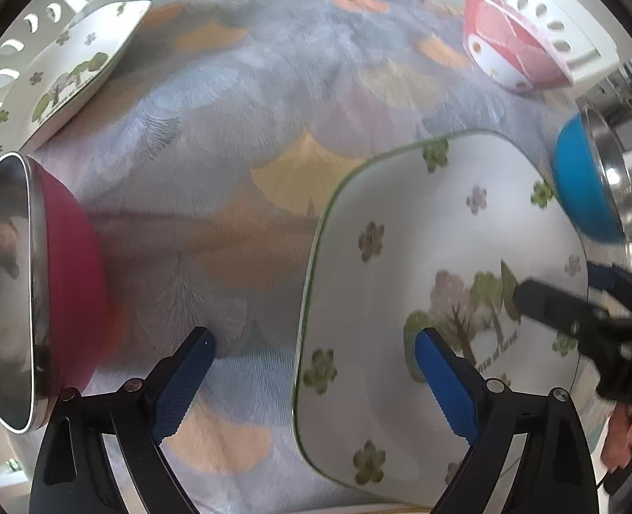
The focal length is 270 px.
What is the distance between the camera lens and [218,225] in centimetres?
10.3

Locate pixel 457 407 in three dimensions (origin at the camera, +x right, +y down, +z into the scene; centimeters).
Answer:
(4.5, 4.8, 6.6)

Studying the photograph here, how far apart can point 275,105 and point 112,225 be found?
0.10 meters

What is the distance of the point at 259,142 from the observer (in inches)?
4.33

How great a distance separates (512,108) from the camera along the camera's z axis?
144mm

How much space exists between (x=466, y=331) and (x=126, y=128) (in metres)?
0.20

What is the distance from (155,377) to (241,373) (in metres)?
0.04

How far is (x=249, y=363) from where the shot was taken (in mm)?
97

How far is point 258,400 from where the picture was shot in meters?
0.10

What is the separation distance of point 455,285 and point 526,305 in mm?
40

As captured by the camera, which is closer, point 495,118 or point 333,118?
point 333,118

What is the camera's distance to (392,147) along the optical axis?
11.8 centimetres

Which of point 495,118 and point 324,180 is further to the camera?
point 495,118

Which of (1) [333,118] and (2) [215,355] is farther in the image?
(1) [333,118]

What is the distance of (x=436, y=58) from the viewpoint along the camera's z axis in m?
0.14

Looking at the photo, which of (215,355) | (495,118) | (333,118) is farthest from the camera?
(495,118)

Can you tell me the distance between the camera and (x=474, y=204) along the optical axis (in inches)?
4.40

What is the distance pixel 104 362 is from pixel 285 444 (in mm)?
91

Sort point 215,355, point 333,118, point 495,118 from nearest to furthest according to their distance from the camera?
1. point 215,355
2. point 333,118
3. point 495,118

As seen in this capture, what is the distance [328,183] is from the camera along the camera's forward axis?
11.1cm

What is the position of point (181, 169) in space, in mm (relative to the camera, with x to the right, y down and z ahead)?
(-60, -40, 104)

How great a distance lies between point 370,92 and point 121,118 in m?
0.14

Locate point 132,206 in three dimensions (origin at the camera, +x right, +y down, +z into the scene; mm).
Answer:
(-84, -23, 98)
